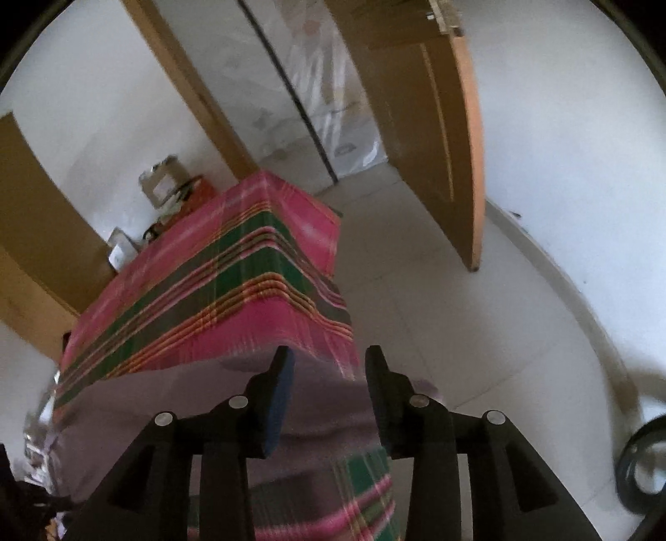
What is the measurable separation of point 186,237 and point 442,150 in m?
0.768

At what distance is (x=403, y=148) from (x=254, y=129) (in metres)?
0.842

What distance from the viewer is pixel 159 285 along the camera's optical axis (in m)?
0.307

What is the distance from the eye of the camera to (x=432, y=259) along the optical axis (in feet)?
3.310

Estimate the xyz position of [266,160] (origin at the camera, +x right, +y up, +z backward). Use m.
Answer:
(-0.400, 0.762, -1.396)

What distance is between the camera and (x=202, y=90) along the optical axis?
869 mm

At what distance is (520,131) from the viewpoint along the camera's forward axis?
21.07 inches

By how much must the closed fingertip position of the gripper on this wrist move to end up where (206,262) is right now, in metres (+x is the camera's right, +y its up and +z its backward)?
(-0.152, 0.064, -0.153)

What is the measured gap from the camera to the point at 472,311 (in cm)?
81.7

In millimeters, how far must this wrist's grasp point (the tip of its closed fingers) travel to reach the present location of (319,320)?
134

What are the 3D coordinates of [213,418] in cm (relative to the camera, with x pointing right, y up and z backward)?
(-3.7, -4.2, -6.7)

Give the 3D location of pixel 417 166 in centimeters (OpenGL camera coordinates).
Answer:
(38.6, 54.4, -103.5)

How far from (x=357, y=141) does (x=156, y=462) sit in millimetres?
1713

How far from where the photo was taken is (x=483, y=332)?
29.87 inches

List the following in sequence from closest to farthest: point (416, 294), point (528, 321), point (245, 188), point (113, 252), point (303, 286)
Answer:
point (303, 286), point (245, 188), point (528, 321), point (416, 294), point (113, 252)

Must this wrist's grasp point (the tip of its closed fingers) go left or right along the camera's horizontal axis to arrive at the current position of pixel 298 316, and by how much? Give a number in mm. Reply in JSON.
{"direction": "left", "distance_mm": 30}

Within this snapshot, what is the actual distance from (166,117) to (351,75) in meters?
1.033

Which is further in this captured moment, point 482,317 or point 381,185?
point 381,185

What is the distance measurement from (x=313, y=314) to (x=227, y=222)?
0.184 metres

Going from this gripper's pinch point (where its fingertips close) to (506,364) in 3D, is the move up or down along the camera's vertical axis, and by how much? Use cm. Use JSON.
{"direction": "down", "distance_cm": 21.7}

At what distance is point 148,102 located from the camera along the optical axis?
2.403ft

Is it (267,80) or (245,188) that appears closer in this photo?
(245,188)

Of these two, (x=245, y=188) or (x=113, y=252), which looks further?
(x=113, y=252)

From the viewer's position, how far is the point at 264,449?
0.065 meters

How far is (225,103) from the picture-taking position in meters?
1.067

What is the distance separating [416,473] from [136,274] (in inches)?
20.36

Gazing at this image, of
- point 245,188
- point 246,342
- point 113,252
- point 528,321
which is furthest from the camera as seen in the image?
point 113,252
